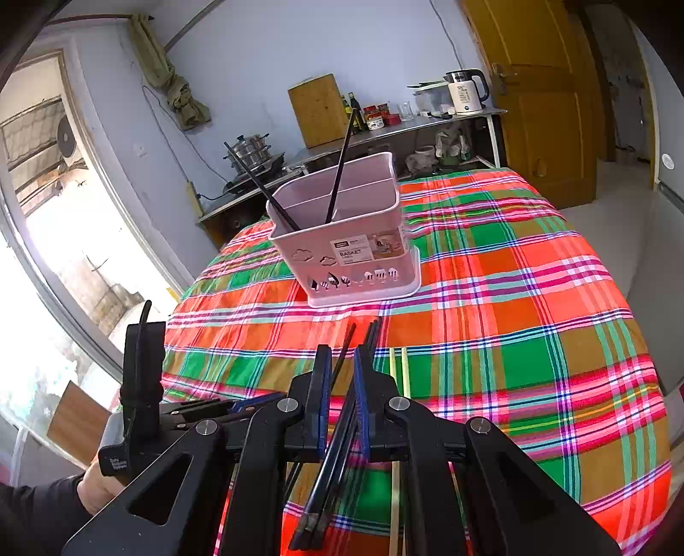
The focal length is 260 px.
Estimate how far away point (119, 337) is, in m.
2.390
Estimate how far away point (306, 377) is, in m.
0.095
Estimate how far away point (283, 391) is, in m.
0.254
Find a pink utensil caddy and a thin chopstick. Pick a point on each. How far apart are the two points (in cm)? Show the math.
Pink utensil caddy: at (355, 259), depth ≈ 27.8 cm
Thin chopstick: at (272, 199), depth ≈ 29.3 cm
Difference across the image ≈ 12.2 cm
Depth difference = 29.3 − 27.8 = 1.5 cm
Distance = √(difference across the image² + depth difference²) = √(12.2² + 1.5²) = 12.3 cm
